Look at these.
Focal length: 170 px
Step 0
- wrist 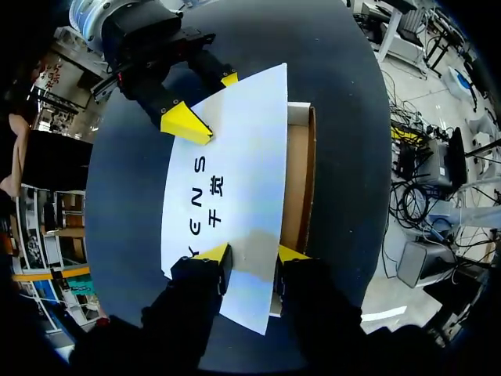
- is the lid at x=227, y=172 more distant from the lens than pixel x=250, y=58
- No.
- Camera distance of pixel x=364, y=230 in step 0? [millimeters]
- 142 mm.
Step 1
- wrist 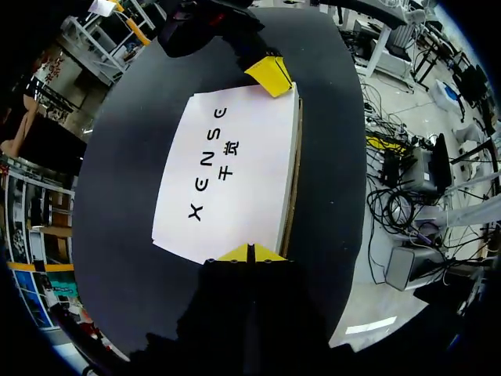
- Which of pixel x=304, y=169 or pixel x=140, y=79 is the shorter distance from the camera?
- Pixel x=304, y=169.
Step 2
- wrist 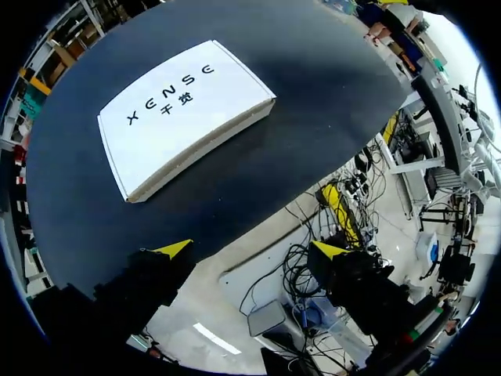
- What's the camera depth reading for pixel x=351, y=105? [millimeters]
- 225 mm.
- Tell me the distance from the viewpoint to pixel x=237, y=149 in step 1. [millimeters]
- 168 mm.
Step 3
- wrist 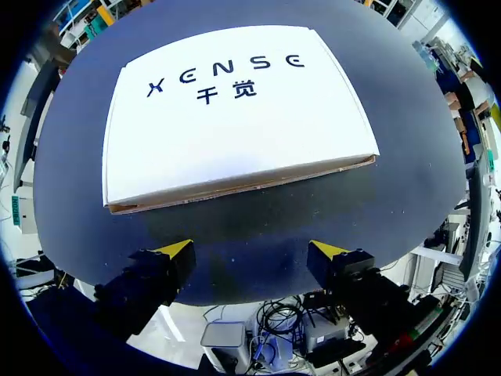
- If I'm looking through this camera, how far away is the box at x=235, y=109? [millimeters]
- 91 mm.
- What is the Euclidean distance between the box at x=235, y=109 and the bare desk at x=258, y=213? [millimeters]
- 75 mm.
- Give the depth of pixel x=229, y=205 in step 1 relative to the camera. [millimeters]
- 158 mm.
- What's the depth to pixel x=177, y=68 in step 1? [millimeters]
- 273 mm.
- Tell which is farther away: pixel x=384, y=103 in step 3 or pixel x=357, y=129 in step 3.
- Pixel x=384, y=103 in step 3.
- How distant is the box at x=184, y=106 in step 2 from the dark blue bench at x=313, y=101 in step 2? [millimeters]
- 181 mm.
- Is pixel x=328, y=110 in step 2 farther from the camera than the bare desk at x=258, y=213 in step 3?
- Yes.
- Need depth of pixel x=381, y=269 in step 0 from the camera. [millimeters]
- 626 mm.
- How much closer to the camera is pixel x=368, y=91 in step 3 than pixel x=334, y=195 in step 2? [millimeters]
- 843 mm.
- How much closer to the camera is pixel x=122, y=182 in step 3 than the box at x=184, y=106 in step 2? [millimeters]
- 66 mm.
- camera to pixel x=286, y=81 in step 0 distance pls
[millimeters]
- 86 mm.
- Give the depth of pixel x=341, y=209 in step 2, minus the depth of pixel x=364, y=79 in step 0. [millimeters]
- 821 mm.
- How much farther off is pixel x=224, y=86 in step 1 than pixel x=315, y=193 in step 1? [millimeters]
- 54 mm.
